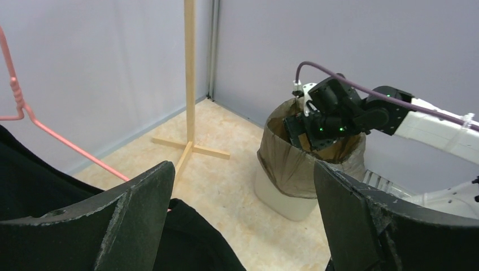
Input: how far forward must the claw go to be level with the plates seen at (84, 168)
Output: No plates visible.
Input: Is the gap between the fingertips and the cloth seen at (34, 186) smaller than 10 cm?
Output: No.
